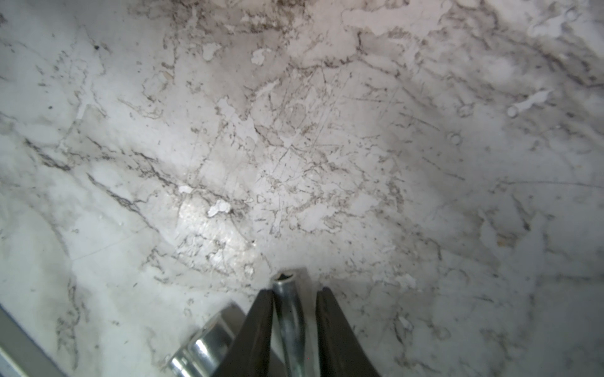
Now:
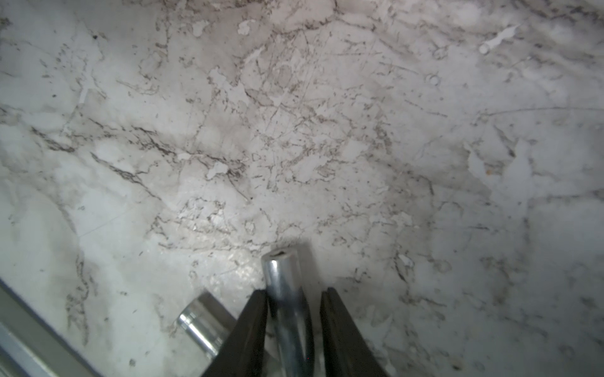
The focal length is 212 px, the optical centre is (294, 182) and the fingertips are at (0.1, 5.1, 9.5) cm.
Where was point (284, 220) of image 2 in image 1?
[285, 268]
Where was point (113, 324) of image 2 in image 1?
[103, 352]
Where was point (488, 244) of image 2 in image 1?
[491, 316]
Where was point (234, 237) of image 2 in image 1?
[232, 279]
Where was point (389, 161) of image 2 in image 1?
[399, 220]
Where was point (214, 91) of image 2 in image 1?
[222, 123]
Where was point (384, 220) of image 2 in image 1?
[387, 280]
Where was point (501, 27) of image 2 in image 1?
[533, 90]
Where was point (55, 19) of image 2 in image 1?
[54, 22]
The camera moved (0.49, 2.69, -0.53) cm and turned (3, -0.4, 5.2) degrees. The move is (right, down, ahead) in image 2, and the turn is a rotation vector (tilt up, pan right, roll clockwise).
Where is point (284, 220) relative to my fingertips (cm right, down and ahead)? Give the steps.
Same point in image 1: (285, 268)
Lens distortion: small
With the camera's turn undone = (285, 268) rotated by (-3, 0.4, -5.2) degrees = (295, 282)
Disparity in y = 282 − 220 = 62 px
Pixels from centre = 282 − 182 = 100 px
Depth = (focal length × move down − pixels from centre × move ahead) ÷ disparity = (212 × 2.69 − 100 × (-0.53)) ÷ 62 = (570.28 − (-53)) ÷ 62 = 623.28 ÷ 62 = 10.1 cm
Right of the camera = (x − centre x) × depth ÷ focal length = (284 − 294) × 10.1 ÷ 212 = -0.5 cm
Down from the camera = (y − centre y) × depth ÷ focal length = (220 − 182) × 10.1 ÷ 212 = 1.8 cm
From the fingertips = (right, down, depth) − fingertips = (-0.5, 1.8, 10.1) − (0.1, 5.1, 9.5) = (-0.6, -3.3, 0.6) cm
Between the fingers? no
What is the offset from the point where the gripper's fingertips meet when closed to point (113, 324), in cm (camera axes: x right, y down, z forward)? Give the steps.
Same point in image 1: (103, 352)
Lens distortion: small
With the camera's turn undone = (103, 352) rotated by (-3, 0.4, -5.2) degrees = (114, 388)
Disparity in y = 388 − 324 = 64 px
Pixels from centre = 388 − 182 = 206 px
Depth = (focal length × move down − pixels from centre × move ahead) ÷ disparity = (212 × 2.69 − 206 × (-0.53)) ÷ 64 = (570.28 − (-109.18)) ÷ 64 = 679.46 ÷ 64 = 10.6 cm
Right of the camera ≈ -9.1 cm
Down from the camera ≈ 6.7 cm
From the fingertips = (right, down, depth) − fingertips = (-9.1, 6.7, 10.6) − (0.1, 5.1, 9.5) = (-9.2, 1.6, 1.1) cm
Between the fingers? no
